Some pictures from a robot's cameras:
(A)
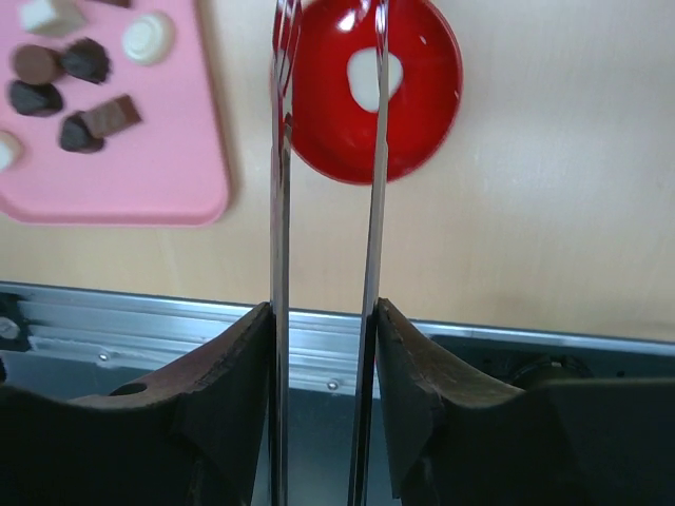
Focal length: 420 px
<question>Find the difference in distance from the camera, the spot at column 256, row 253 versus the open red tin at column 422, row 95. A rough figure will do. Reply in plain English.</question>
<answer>0.09m.</answer>
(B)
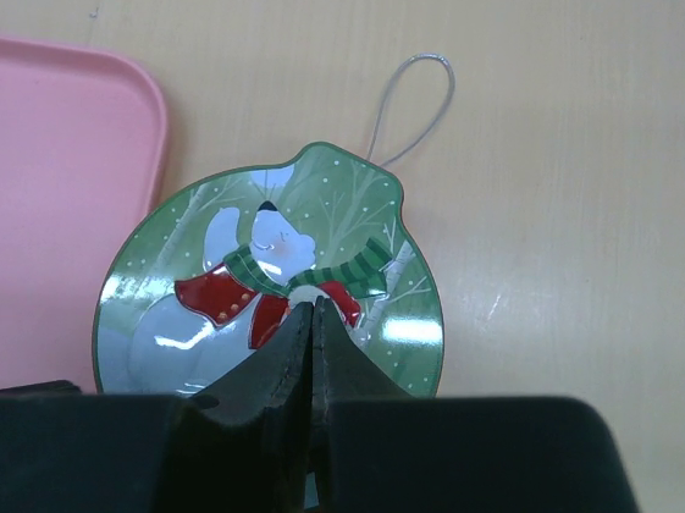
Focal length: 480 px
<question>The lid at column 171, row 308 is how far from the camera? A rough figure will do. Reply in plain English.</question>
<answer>0.15m, roughly.</answer>
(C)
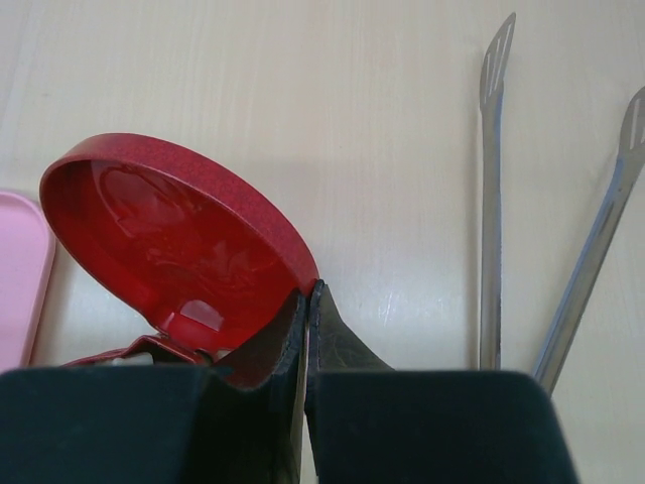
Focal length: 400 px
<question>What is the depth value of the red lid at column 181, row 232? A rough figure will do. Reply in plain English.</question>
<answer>The camera is 0.16m from the red lid at column 181, row 232.</answer>
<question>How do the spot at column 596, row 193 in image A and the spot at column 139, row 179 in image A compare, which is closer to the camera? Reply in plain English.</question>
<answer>The nearer one is the spot at column 596, row 193 in image A.</answer>
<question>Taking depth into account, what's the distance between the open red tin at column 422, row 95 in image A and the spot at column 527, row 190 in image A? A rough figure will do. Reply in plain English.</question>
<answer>About 0.10m.</answer>
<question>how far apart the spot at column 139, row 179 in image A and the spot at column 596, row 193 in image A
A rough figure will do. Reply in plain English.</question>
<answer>About 0.33m.</answer>
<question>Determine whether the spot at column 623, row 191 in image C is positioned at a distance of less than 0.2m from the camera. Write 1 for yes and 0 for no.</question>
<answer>0</answer>
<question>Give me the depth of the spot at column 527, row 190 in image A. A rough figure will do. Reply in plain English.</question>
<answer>It's roughly 0.28m from the lens.</answer>
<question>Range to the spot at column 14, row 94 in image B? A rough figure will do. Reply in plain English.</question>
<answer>The camera is 0.20m from the spot at column 14, row 94 in image B.</answer>
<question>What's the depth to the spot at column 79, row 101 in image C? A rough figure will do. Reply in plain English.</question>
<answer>The camera is 0.26m from the spot at column 79, row 101 in image C.</answer>
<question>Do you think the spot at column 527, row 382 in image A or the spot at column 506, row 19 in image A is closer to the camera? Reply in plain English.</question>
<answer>The spot at column 506, row 19 in image A, I think.</answer>
